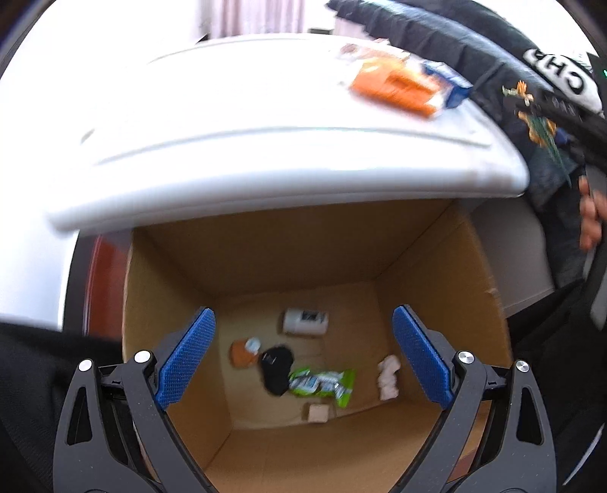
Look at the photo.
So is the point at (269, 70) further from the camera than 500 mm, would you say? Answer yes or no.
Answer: No
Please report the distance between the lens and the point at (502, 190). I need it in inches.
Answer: Approx. 7.8 in
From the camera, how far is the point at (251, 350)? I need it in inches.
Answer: Approx. 14.9 in
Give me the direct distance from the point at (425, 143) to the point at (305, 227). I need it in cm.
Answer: Approx. 15.3 cm
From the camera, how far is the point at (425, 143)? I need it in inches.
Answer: Approx. 7.8 in
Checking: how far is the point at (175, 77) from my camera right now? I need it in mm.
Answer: Approx. 237 mm
